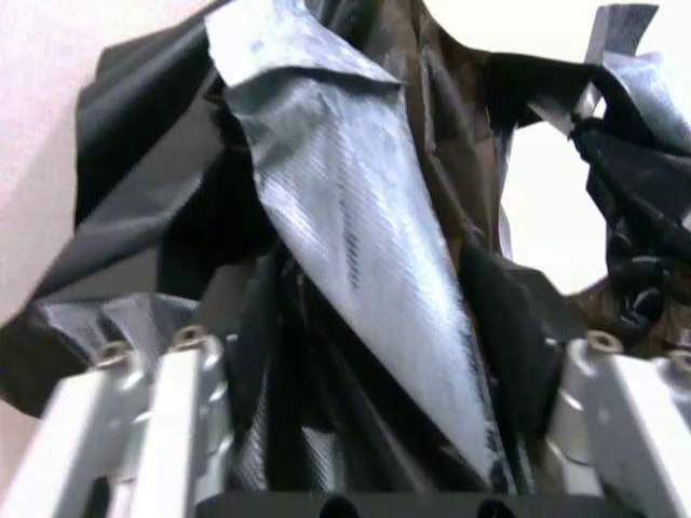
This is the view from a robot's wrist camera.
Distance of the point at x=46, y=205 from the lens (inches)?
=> 8.4 inches or so.
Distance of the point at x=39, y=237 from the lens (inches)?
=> 8.5 inches or so.
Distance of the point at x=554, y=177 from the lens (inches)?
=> 18.6 inches or so.
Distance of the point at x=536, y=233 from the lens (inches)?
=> 19.2 inches or so.
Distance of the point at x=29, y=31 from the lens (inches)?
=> 7.4 inches or so.
